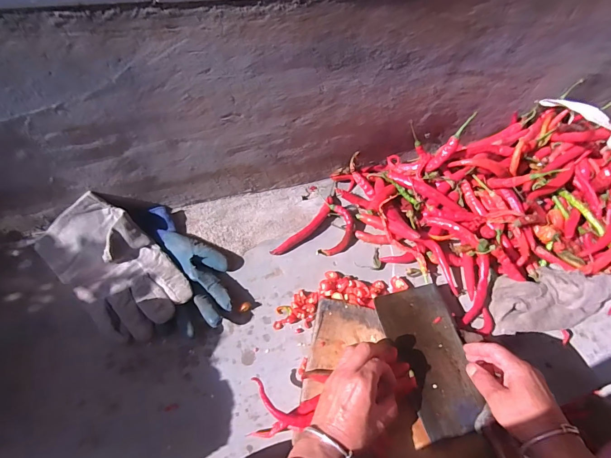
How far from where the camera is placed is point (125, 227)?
1.693 ft

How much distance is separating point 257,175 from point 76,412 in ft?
1.338

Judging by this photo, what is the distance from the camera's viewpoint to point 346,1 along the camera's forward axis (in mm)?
408

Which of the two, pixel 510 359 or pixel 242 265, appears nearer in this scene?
pixel 510 359

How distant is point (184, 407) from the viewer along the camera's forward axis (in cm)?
44.4

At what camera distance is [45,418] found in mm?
430

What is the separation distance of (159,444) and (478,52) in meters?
0.694

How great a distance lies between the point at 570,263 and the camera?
1.964 feet

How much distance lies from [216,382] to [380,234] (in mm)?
341

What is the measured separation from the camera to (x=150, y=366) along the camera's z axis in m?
0.468

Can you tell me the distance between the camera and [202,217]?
0.589 m

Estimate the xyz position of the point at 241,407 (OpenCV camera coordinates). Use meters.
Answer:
(-0.082, 0.227, 0.449)

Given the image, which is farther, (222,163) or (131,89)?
(222,163)

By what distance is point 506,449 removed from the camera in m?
0.416

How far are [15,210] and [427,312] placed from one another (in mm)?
608

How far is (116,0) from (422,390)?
1.819 ft

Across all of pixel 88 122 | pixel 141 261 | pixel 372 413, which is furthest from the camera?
pixel 141 261

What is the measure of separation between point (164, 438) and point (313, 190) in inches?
17.12

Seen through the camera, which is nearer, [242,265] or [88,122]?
[88,122]

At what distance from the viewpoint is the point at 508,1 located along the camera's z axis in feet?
1.571

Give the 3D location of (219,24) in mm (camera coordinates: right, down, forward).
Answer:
(-94, -223, 384)

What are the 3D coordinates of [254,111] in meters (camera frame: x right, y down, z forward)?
(-0.071, -0.163, 0.487)

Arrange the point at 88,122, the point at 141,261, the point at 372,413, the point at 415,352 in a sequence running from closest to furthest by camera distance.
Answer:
1. the point at 372,413
2. the point at 88,122
3. the point at 415,352
4. the point at 141,261
